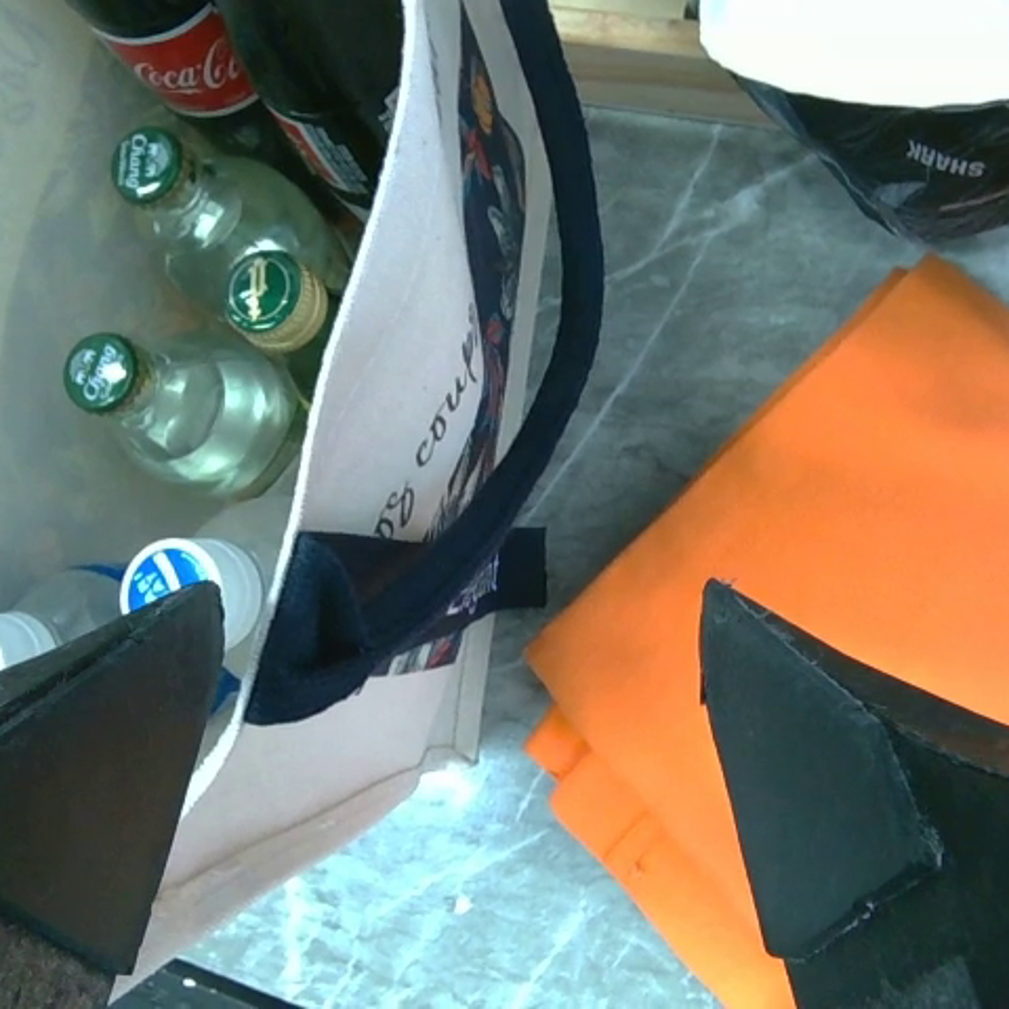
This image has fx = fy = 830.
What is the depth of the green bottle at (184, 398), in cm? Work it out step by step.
True span ≈ 5.8 cm
Opposite edges: (160, 476), (205, 333)
Apparent span = √((205 − 160)² + (476 − 333)²) = 150 px
Distance = focal length × true span / apparent span = 830 × 5.8 / 150 = 32.1 cm
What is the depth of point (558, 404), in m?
0.274
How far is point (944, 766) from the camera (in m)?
0.067
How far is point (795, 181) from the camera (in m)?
0.394
